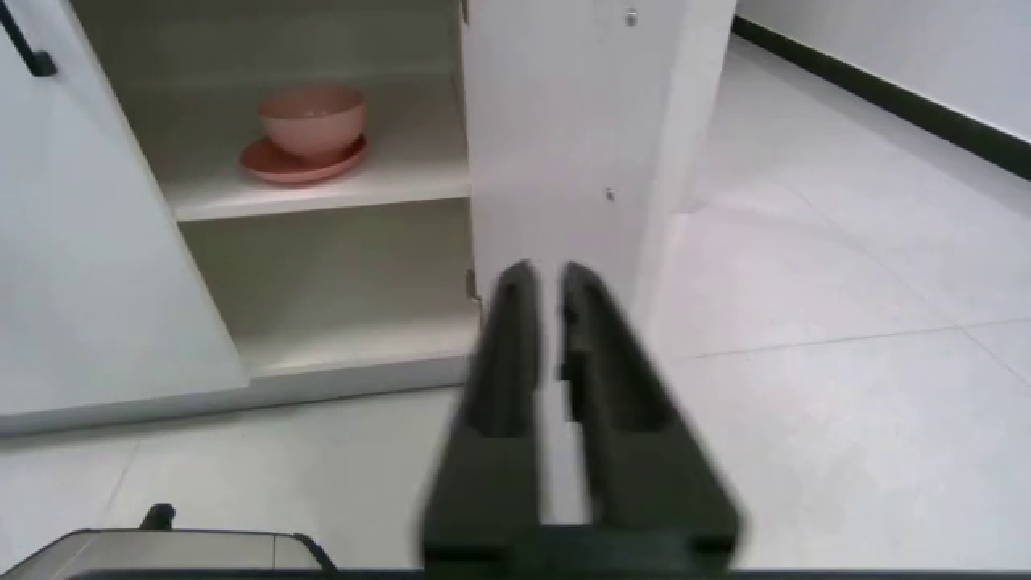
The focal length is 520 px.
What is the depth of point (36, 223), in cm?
58.7
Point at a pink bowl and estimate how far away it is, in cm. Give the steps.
Pixel: (324, 123)
Edge pixels: (263, 124), (363, 124)
Apparent size = 363 - 263 = 100 px
Physical size: about 12.2 cm
Depth = focal length * physical size / apparent size = 520 * 12.2 / 100 = 63.4 cm
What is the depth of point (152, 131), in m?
0.79
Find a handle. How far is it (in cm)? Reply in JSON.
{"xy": [37, 58], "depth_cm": 48.1}
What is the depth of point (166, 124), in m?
0.81
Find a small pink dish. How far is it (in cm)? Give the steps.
Pixel: (274, 166)
Edge pixels: (240, 161), (363, 159)
Apparent size = sqrt((363 - 240)^2 + (161 - 159)^2) = 123 px
Physical size: about 16.1 cm
Depth = focal length * physical size / apparent size = 520 * 16.1 / 123 = 68.1 cm
